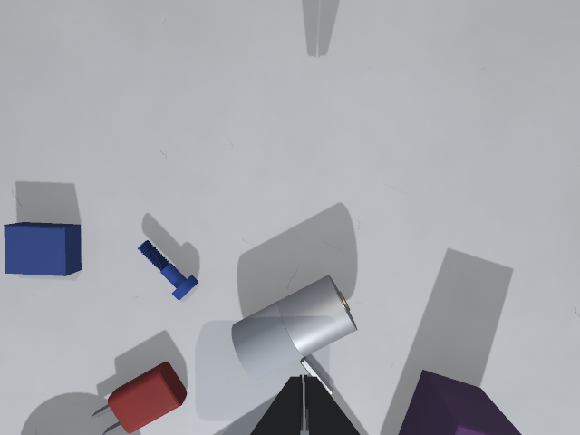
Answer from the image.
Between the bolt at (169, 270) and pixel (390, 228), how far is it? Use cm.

12.9 cm

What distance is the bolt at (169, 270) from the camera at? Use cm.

20.7 cm

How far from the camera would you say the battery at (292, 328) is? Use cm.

18.7 cm

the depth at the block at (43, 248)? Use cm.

20.2 cm

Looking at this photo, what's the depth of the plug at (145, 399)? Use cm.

21.0 cm

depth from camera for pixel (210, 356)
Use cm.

22.3 cm

